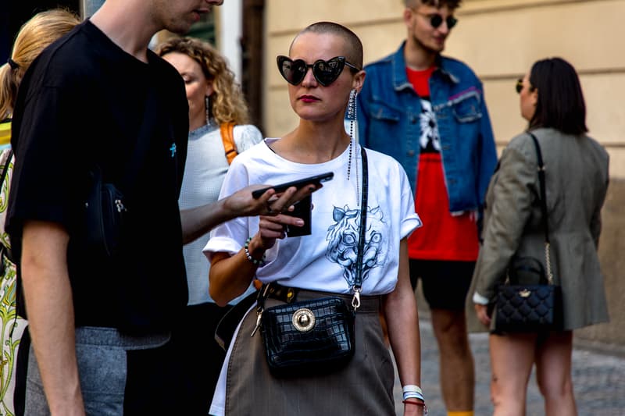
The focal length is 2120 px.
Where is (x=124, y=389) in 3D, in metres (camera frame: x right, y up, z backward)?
(-0.45, -0.44, -5.10)

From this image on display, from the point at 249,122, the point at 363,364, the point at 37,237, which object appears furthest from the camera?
the point at 249,122

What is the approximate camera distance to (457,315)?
12.0m

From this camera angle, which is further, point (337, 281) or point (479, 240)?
point (479, 240)

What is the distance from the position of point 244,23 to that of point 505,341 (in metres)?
13.9

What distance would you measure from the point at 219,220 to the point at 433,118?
240 inches

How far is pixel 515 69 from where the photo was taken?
18.2 m

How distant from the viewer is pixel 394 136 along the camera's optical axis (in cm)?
1176

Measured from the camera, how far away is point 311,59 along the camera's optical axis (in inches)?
254

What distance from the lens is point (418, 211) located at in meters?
11.9

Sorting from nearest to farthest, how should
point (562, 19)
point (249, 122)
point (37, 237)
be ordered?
point (37, 237), point (249, 122), point (562, 19)

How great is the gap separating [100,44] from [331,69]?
1.59m

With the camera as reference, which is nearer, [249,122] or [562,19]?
[249,122]

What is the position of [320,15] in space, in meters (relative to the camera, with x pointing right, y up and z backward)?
(0.09, 2.03, -22.30)

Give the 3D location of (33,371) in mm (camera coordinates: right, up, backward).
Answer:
(-659, -388, -5023)

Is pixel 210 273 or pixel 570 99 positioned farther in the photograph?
pixel 570 99

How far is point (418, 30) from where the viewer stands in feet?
39.9

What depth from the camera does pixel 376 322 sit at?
6.34m

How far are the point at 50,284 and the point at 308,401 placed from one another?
5.02 feet

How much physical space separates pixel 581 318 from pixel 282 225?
4.81m

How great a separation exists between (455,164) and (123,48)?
6796 mm

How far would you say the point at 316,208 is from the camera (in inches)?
246

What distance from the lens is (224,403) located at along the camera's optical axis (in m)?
6.26
